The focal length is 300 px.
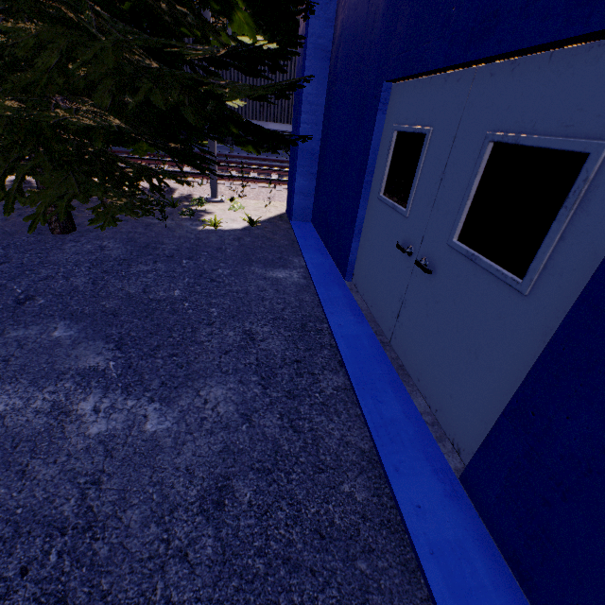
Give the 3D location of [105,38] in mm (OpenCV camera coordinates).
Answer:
(-1984, -2660, 3045)

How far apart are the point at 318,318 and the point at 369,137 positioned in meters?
2.33

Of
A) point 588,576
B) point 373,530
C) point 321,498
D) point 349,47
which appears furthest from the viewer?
point 349,47

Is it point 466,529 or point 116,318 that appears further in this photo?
point 116,318

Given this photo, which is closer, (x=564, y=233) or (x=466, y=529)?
(x=564, y=233)

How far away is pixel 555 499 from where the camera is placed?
4.79 ft

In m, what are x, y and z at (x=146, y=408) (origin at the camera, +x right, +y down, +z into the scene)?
(-1.25, 0.85, 2.42)

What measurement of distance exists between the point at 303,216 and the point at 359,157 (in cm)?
310

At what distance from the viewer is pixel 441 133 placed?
2.52 metres

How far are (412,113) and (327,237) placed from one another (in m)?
2.84

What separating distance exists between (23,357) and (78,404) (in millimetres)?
893

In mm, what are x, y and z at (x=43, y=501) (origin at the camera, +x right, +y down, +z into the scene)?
(-1546, 1185, 1802)

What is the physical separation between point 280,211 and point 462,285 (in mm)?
6326

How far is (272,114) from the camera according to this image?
12148 millimetres

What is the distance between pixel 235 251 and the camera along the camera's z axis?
530 centimetres

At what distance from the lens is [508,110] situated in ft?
6.16

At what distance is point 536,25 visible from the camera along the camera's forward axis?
158cm

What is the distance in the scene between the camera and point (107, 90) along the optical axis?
3010mm

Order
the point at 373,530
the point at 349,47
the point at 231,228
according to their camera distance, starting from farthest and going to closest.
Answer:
the point at 231,228
the point at 349,47
the point at 373,530

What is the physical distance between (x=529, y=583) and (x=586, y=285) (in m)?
1.58

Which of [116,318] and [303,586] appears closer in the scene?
[303,586]

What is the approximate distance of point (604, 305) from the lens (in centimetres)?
127

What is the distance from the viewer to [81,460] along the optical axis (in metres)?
2.02
